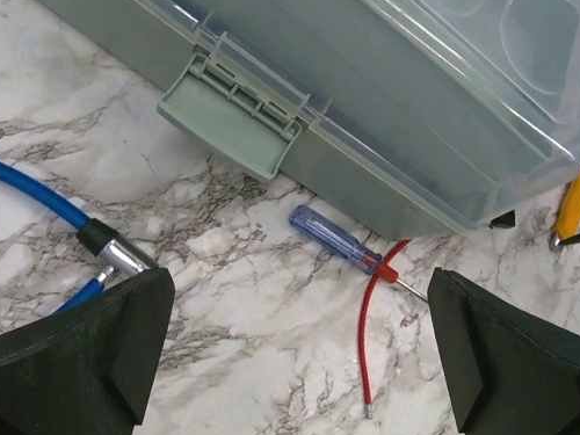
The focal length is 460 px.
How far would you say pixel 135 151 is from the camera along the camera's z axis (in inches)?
15.18

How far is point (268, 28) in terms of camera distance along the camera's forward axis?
0.921 feet

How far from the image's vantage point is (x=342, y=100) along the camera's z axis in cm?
30.3

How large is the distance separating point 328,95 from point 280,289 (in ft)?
0.59

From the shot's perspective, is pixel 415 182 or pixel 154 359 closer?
pixel 154 359

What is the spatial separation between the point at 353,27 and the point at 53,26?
267mm

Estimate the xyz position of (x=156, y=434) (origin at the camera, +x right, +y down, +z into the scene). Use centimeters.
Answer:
(-9.8, 16.0, 33.8)

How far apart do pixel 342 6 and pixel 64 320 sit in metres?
0.22

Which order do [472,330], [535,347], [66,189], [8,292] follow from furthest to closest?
[66,189] > [8,292] > [472,330] > [535,347]

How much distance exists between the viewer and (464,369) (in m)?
0.12

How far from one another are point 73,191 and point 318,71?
210 mm

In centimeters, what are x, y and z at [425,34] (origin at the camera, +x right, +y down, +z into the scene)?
(7.6, -10.2, 24.9)

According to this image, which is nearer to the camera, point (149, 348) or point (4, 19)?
point (149, 348)

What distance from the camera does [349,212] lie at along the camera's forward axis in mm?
437

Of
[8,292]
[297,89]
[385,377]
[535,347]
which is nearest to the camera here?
[535,347]

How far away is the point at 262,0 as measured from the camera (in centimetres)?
26.9

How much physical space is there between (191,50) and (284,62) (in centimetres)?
6.9

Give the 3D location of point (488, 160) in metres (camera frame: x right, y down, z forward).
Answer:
(0.133, -0.038, 0.294)

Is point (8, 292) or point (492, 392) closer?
point (492, 392)

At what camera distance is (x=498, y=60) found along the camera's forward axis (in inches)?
10.28

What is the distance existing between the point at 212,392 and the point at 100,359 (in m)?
0.28

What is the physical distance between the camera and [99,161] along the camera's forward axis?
14.65 inches

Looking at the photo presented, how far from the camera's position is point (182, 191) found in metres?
0.39
